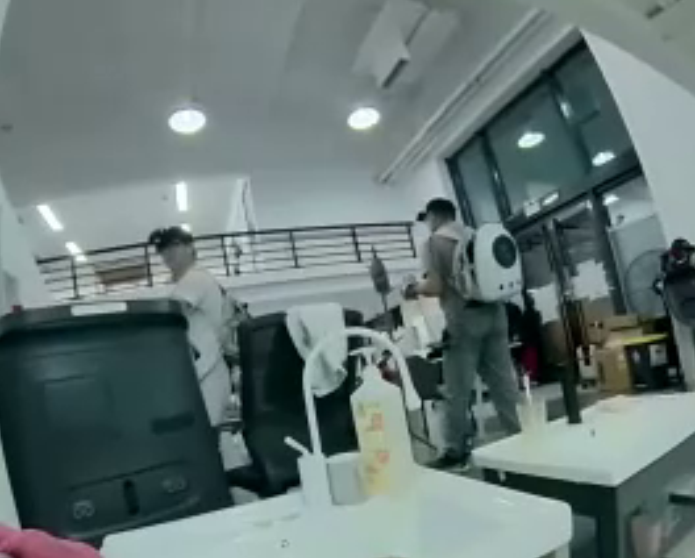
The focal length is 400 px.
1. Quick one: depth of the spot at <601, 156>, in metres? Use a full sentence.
The spot at <601, 156> lies at roughly 4.763 metres from the camera.
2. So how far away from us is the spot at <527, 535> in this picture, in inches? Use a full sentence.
The camera sees the spot at <527, 535> at a depth of 16.4 inches.
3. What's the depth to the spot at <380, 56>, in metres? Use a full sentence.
From where the picture was taken, the spot at <380, 56> is about 5.577 metres away.
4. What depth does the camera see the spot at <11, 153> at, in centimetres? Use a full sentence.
The spot at <11, 153> lies at roughly 477.6 centimetres from the camera.
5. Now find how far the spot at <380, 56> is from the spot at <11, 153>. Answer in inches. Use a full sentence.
A straight line from the spot at <11, 153> to the spot at <380, 56> would be 213.3 inches long.
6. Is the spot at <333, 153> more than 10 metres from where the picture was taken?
no
